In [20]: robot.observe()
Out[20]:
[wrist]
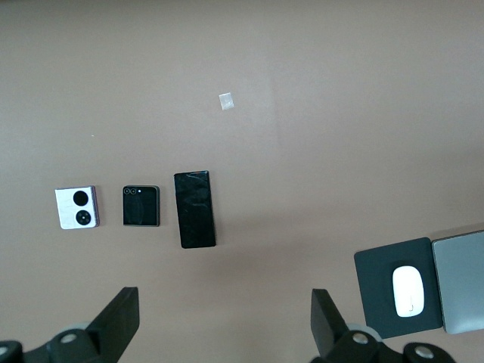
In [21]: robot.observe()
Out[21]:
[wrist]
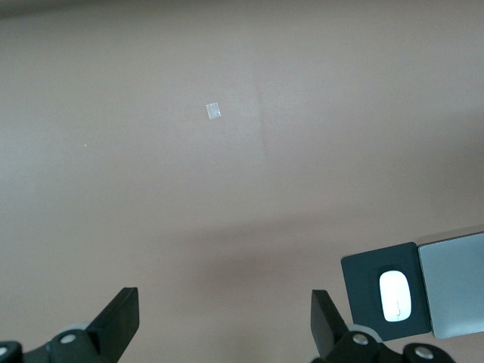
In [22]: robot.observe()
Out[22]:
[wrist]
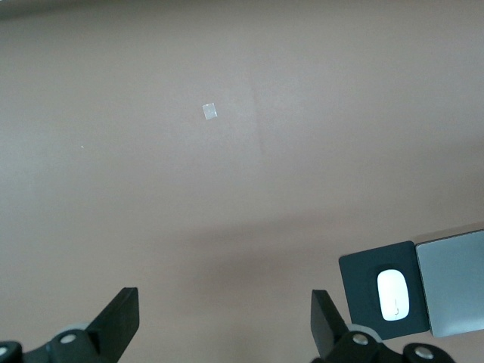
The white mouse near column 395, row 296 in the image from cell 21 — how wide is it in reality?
The white mouse near column 395, row 296 in the image from cell 21 has a width of 0.059m.
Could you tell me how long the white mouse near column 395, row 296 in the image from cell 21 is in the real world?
Taking its longest dimension, the white mouse near column 395, row 296 in the image from cell 21 measures about 0.111m.
